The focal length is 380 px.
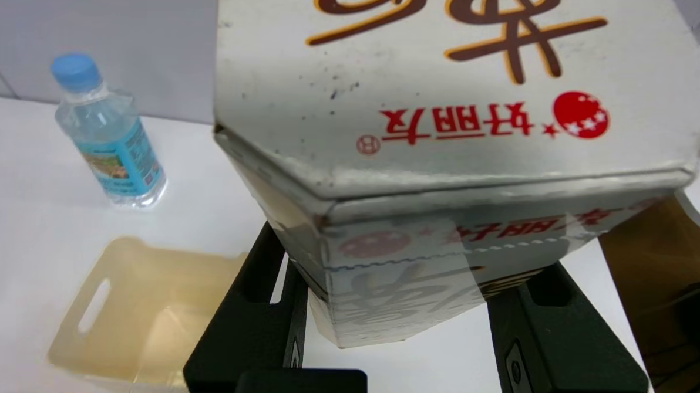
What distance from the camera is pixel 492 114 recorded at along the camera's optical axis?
50mm

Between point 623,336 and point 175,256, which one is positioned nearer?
point 175,256

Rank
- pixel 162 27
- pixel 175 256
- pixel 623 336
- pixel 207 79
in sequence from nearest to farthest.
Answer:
pixel 175 256 < pixel 623 336 < pixel 162 27 < pixel 207 79

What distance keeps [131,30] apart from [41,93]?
0.672 feet

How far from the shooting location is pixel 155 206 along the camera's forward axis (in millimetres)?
459

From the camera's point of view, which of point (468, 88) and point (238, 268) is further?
point (238, 268)

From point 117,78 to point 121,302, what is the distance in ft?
1.109

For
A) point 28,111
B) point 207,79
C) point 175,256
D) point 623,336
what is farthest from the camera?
point 28,111

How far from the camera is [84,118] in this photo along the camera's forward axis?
35.7 cm

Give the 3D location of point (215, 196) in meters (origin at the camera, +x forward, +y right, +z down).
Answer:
(0.477, -0.167, 0.000)

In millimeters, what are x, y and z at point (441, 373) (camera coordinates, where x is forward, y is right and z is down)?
(363, 88, 172)

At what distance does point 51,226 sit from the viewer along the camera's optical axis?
42.9cm

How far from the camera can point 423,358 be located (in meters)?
0.372

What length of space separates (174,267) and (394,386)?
0.226 m

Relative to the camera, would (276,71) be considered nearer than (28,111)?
Yes

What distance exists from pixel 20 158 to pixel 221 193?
10.25 inches

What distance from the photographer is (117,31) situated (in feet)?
1.500

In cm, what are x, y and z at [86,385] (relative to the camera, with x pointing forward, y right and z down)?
(33.3, -23.1, 16.6)

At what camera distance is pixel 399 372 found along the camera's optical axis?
0.361m

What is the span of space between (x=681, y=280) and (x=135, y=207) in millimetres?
1740

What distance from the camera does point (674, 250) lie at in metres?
1.428

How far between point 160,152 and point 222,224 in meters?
0.152

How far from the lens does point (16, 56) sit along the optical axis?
1.634 feet
